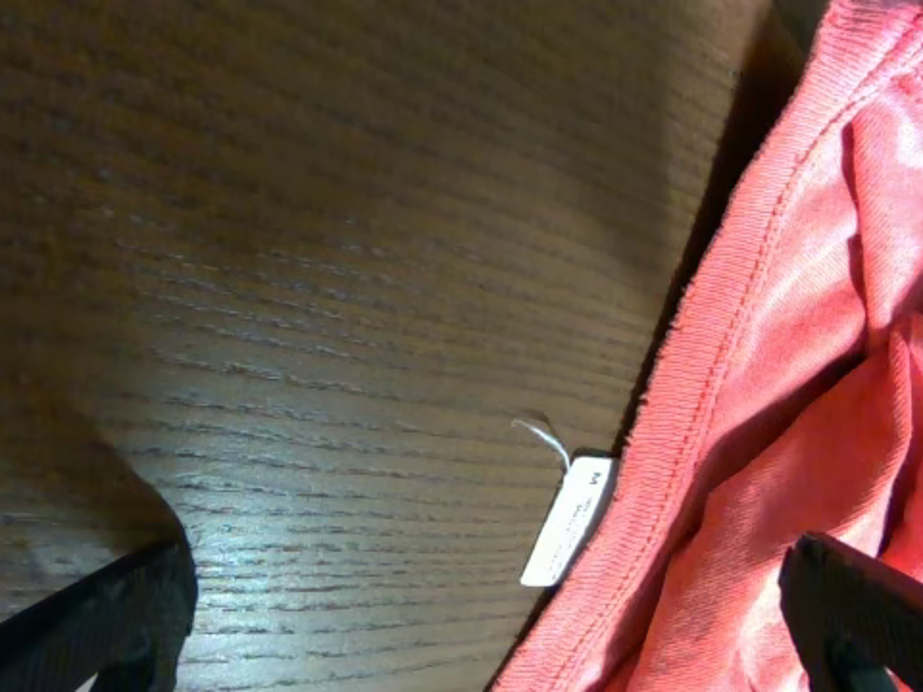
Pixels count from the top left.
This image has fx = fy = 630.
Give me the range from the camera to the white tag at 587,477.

13.4 cm

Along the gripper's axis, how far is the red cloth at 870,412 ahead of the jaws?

4.4 cm

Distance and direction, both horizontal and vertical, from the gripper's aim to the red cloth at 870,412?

8.4 cm to the right / 0.0 cm up

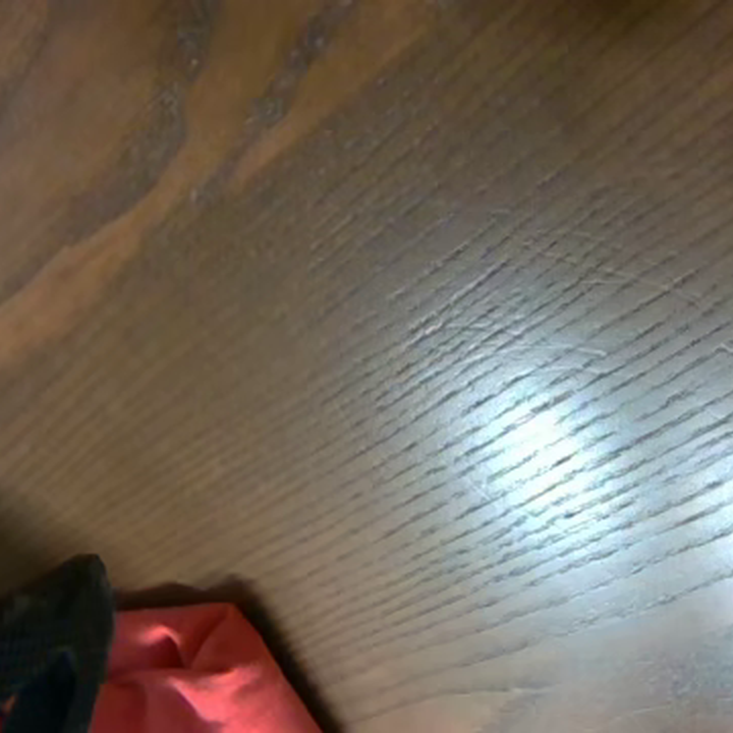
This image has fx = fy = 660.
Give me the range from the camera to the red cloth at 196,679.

21.8 cm

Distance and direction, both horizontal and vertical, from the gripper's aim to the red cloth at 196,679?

7.9 cm to the left / 11.4 cm down

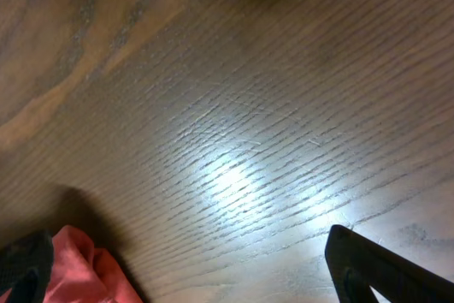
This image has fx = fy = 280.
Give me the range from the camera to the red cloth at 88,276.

18.7 cm

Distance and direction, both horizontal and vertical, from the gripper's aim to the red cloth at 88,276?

6.7 cm to the left / 8.6 cm down

